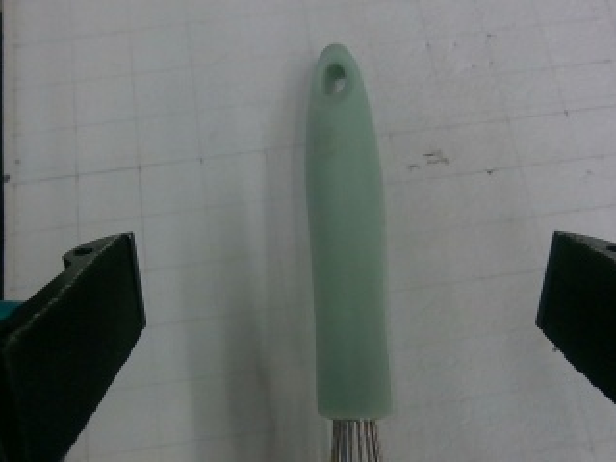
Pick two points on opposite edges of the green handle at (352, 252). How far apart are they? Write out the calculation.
Actual size ≈ 2.3 cm
Endpoints: (310, 255), (383, 251)
Size in the image = √((383 - 310)² + (255 - 251)²) = 73 px
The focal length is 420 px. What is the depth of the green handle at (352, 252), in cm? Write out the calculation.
Depth = focal length × actual size / size in the image = 420 × 2.3 / 73 = 13.2 cm
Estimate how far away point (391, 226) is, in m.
0.153
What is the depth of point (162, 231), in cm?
15.2
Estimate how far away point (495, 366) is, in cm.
14.3
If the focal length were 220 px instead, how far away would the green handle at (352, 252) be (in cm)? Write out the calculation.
Depth = focal length × actual size / size in the image = 220 × 2.3 / 73 = 6.9 cm
